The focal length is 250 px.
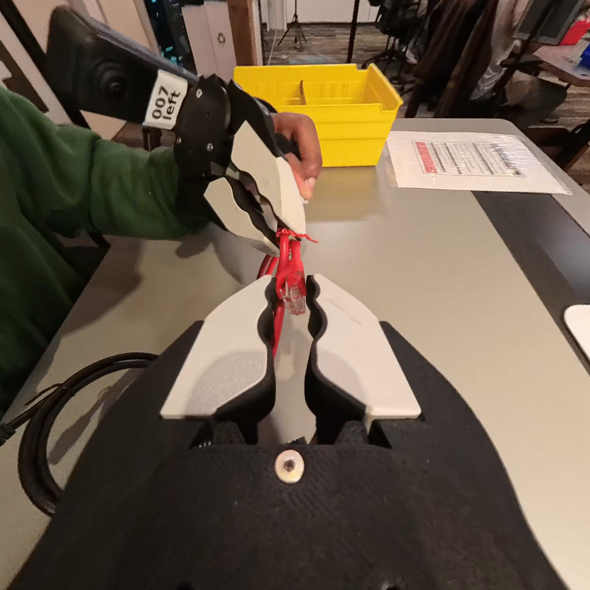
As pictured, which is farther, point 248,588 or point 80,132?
point 80,132

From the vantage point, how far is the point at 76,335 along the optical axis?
10.86 inches

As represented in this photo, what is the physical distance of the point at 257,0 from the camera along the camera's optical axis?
272.5 cm

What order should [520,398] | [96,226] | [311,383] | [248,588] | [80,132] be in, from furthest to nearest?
[96,226], [80,132], [520,398], [311,383], [248,588]

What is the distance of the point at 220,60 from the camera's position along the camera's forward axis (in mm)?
2937

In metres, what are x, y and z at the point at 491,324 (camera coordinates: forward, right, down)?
(0.281, 0.224, 0.034)

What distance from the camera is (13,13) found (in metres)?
0.394

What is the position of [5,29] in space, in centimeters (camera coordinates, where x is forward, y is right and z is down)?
(39.9, -46.7, -42.7)

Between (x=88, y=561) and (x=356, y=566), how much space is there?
0.042 meters

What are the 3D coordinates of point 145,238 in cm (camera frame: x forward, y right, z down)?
(36.5, -22.1, -8.3)

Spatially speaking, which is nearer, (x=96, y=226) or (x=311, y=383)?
(x=311, y=383)

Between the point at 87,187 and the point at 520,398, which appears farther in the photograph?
the point at 87,187

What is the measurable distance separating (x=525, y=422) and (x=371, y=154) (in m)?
0.439

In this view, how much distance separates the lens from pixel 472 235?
0.365m

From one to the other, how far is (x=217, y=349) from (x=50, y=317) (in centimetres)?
31.3

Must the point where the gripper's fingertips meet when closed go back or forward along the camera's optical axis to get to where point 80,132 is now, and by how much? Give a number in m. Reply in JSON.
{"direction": "forward", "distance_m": 0.163}

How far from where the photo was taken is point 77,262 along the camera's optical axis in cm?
33.5

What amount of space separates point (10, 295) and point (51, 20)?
224 millimetres

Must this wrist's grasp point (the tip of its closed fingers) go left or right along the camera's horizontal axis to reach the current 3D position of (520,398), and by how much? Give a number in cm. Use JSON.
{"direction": "right", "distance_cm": 21.6}

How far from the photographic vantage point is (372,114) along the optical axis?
38.9 cm

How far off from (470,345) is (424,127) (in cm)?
53.7

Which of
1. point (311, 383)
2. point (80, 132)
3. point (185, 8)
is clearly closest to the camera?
point (311, 383)

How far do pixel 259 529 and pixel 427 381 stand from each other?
0.055 m

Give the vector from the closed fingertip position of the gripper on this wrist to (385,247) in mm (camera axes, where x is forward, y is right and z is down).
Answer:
(208, 131, -59)

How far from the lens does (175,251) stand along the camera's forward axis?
1.146ft

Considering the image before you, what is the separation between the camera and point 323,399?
70 mm

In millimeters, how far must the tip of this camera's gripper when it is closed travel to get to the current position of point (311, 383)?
76
